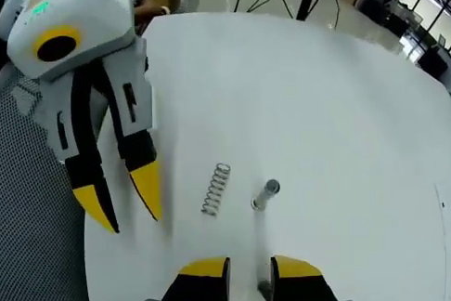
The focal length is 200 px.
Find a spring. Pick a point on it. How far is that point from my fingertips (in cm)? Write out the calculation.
Where the fingertips would meet: at (249, 263), depth ≈ 12.5 cm
Spring: at (212, 202), depth ≈ 19.7 cm
Forward = object depth - fingertip depth = 19.7 - 12.5 = 7.2 cm
Right of the fingertips ≈ -3.6 cm
Down from the fingertips ≈ -3.2 cm
Straight-line distance = √(forward² + right² + down²) = √(7.2² + (-3.6)² + (-3.2)²) = 8.7 cm
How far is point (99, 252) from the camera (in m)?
0.160
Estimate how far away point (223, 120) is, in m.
0.236
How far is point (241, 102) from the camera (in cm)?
25.0
